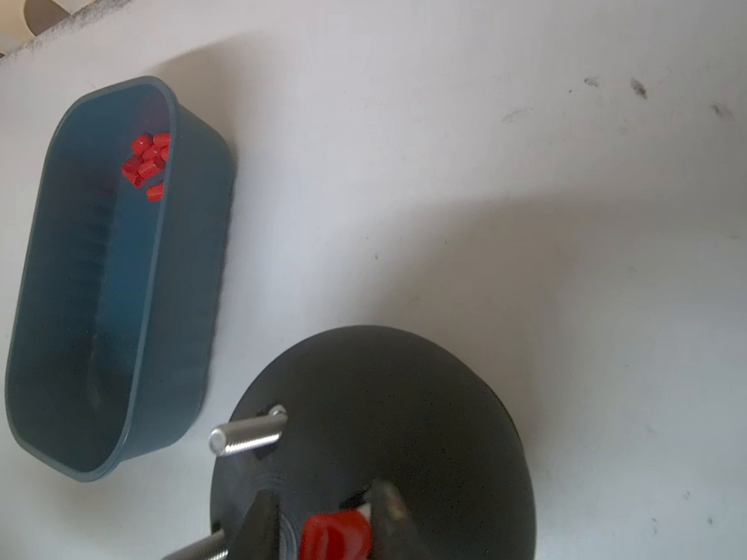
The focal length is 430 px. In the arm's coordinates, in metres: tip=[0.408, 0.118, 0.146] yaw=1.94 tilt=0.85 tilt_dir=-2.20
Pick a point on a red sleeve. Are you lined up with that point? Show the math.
Red sleeve: at (330, 545)
Spot straight below the gripper: (320, 515)
Error right in the picture ≈ 0.005 m
Error up in the picture ≈ -0.004 m
Picture right, in the arm's axes = (cos(yaw), sin(yaw)) = (cos(1.94), sin(1.94)) = (-0.361, 0.933)
Picture up, in the arm's axes = (-sin(yaw), cos(yaw)) = (-0.933, -0.361)
Move = error right × picture right + error up × picture up = 0.005 × (-0.361, 0.933) + (-0.004) × (-0.933, -0.361) = (0.002, 0.006) m
New position = tip + move = (0.408, 0.118) + (0.002, 0.006) = (0.410, 0.124) m
Length of the move = √(0.002² + 0.006²) = 0.006 m
Lined up (within 0.02 m)? 0.006 < 0.02, so yes
